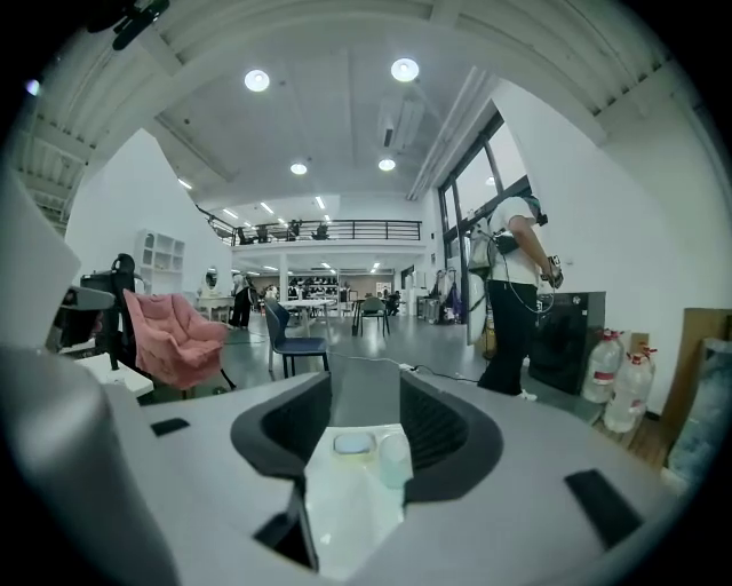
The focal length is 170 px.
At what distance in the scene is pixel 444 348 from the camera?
2374 millimetres

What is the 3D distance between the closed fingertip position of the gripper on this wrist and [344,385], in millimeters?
1571

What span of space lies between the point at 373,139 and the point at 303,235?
4.216 metres

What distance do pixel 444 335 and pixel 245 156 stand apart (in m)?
7.907

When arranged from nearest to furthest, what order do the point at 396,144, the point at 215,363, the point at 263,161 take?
the point at 215,363, the point at 396,144, the point at 263,161

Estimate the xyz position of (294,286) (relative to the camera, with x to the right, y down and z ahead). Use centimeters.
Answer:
(-261.3, -15.3, 609.8)

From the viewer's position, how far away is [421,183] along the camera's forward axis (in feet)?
16.825

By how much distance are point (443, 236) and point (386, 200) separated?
104.34 inches

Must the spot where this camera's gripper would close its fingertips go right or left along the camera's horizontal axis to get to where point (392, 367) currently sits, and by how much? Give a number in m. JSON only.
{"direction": "right", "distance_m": 0.313}

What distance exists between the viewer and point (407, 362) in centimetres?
193.8

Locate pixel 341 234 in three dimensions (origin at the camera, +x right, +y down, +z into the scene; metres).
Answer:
(-0.885, -2.108, 6.183)

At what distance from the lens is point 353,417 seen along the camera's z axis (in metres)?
1.015

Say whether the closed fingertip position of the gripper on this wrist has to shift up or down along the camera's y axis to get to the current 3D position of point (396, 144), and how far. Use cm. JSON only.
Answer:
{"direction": "up", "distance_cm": 413.9}

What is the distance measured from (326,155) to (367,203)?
7.463 feet

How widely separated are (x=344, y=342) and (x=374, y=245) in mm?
4068

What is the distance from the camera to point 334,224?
620.8 centimetres

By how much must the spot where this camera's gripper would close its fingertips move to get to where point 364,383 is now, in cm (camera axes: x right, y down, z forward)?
(-0.2, 80.6, 136.9)

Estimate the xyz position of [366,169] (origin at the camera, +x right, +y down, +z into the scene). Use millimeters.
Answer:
(47, -4341, 5450)

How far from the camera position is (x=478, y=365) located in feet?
5.493

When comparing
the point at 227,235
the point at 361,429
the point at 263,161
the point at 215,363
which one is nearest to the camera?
the point at 361,429

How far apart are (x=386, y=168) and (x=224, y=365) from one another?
603.0cm

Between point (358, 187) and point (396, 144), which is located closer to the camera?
point (396, 144)

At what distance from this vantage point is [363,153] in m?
4.859

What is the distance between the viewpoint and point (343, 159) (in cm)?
511.0

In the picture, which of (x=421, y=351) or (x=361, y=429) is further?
(x=421, y=351)

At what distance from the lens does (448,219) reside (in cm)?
484.0

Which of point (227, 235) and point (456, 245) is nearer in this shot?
point (456, 245)
